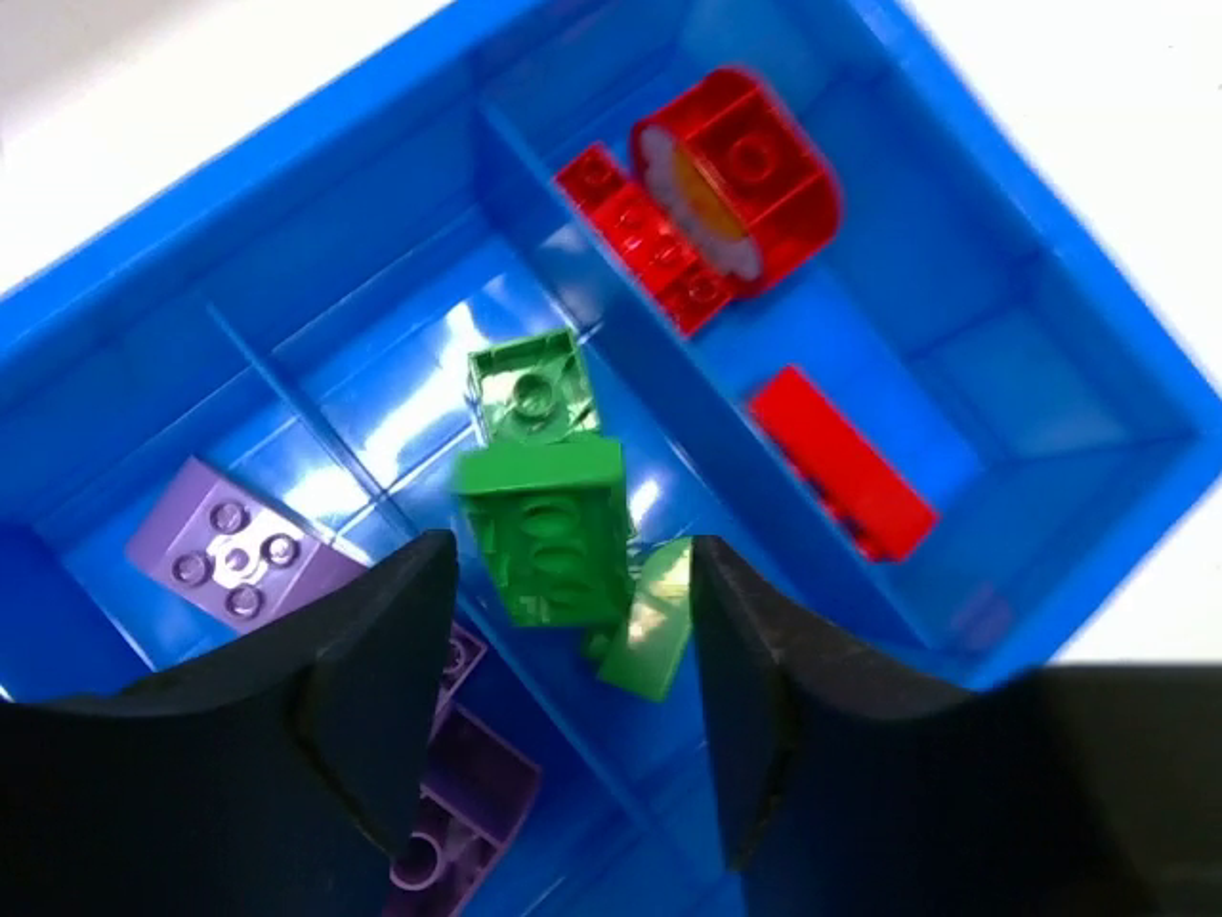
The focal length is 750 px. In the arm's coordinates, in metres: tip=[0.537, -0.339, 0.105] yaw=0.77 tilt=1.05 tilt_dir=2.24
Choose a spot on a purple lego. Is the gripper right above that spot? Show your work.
Purple lego: pixel (210, 543)
Spot straight below the gripper: (569, 550)
Gap right in the image ≈ -0.088 m
Gap up in the image ≈ 0.004 m
Image right, in the arm's axes = (cos(yaw), sin(yaw)) = (cos(0.77), sin(0.77)) = (0.718, 0.696)
Image up, in the arm's axes = (-sin(yaw), cos(yaw)) = (-0.696, 0.718)
Move = gap right × image right + gap up × image up = -0.088 × (0.718, 0.696) + 0.004 × (-0.696, 0.718) = (-0.066, -0.058) m
New position = tip + move = (0.537, -0.339) + (-0.066, -0.058) = (0.471, -0.397) m
Length of the move = √((-0.066)² + (-0.058)²) = 0.088 m
Lined up (within 0.02 m)? 0.088 ≥ 0.02, so no
